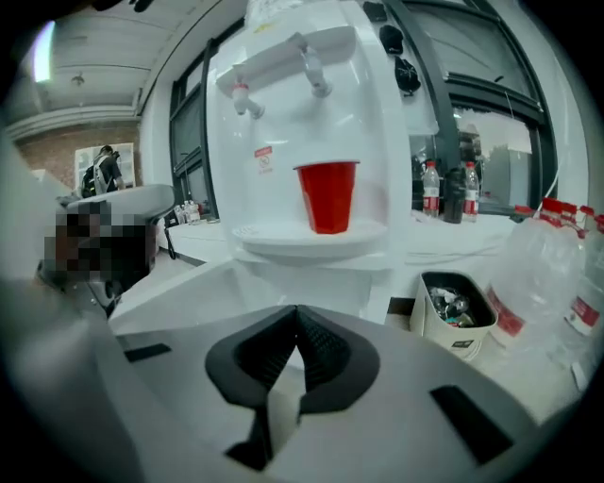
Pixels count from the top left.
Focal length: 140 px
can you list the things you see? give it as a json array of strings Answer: ["water dispenser", "red cup", "gripper with black fingers", "bin", "large clear plastic bottles", "small bottles with red caps", "dark bottle", "windows", "person in the background"]
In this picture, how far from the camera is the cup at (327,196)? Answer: 137 millimetres
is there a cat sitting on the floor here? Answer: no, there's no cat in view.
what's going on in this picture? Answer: a gripper with black fingers is facing a white water dispenser that has a red cup on it, with windows, bottles and a bin around it.
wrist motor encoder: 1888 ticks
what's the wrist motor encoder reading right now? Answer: 1888 ticks
